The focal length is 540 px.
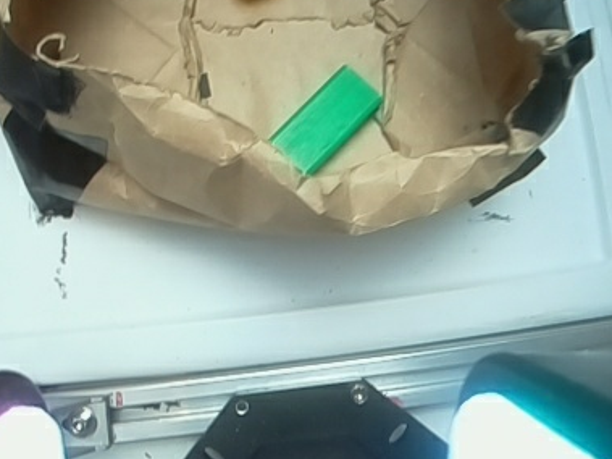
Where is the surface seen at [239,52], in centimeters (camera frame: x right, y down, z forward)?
(-3.7, -10.2, 30.3)

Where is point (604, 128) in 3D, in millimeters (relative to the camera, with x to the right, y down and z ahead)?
(175, -59, 322)

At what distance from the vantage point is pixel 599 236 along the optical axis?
1.043ft

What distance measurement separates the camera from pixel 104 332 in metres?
0.288

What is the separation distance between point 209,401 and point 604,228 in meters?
0.246

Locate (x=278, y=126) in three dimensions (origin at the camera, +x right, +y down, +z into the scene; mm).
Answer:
(-15, -58, 302)

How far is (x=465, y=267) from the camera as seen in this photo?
1.013ft

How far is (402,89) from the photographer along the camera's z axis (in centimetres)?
30.7

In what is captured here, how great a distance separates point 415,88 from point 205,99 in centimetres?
11.9

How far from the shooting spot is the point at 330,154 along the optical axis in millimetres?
293

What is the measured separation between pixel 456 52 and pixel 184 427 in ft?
0.849

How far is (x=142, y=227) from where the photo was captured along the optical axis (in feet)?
0.962

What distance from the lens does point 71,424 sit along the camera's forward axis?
0.283 m

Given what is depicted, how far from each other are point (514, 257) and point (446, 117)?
88mm

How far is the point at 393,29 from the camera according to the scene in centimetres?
30.7

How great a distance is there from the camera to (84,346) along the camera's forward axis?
28.6 centimetres

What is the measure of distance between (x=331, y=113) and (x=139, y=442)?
21.1cm

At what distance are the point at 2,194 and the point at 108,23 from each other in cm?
11.8
